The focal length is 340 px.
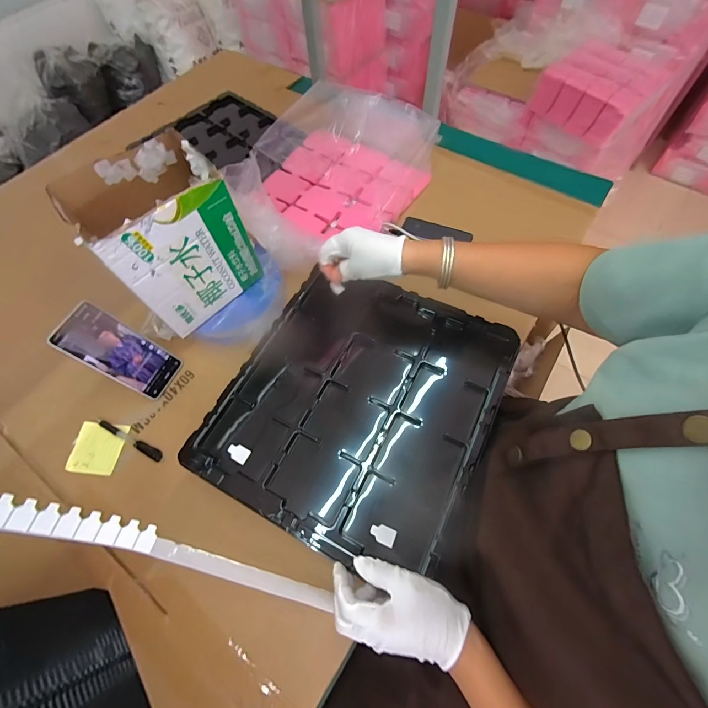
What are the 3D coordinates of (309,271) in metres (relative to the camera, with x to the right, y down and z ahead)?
(-0.083, -0.154, 0.640)

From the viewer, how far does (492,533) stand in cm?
33.3

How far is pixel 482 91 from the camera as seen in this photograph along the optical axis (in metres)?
1.423

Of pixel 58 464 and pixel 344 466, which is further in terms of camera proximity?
pixel 58 464

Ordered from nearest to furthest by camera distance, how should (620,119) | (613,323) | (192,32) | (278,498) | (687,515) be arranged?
1. (687,515)
2. (613,323)
3. (278,498)
4. (620,119)
5. (192,32)

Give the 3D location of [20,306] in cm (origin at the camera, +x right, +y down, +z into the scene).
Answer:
(-61.9, -8.7, 64.0)

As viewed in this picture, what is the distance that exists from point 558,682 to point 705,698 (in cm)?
8.9

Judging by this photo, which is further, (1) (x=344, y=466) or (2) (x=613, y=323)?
(1) (x=344, y=466)

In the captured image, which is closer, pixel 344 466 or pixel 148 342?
pixel 344 466

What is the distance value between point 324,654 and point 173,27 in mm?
2528

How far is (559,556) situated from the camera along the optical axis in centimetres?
26.6

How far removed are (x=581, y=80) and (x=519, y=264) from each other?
128.8 cm

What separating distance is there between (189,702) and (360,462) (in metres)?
0.318

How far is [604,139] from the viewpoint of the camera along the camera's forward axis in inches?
48.85

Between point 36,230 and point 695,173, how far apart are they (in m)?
2.679

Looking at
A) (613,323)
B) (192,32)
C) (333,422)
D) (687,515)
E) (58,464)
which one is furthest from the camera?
(192,32)

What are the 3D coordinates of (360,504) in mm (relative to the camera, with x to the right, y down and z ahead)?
(8, 178, 408)

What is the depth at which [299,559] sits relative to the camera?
18.76 inches

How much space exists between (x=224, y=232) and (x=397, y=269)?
267mm

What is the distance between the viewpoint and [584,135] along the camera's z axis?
4.036 feet

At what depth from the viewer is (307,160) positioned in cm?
77.6

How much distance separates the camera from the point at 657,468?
222 mm

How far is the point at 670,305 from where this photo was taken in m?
0.265
